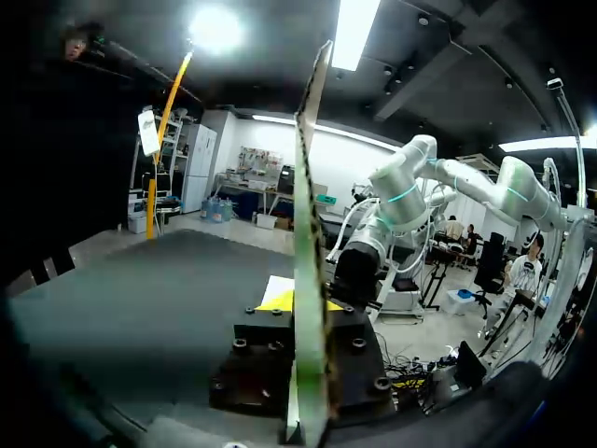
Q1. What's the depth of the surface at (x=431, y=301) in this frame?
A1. Looks like 1.738 metres.

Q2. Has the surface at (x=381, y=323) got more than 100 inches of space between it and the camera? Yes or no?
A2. No.

